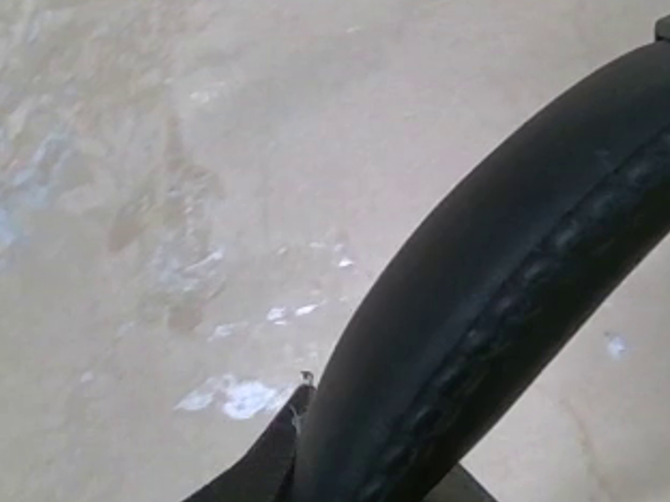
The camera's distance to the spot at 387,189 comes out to 30.2 cm.
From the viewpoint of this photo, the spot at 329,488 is 8.5 cm away.
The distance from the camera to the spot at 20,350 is 34.5 cm.
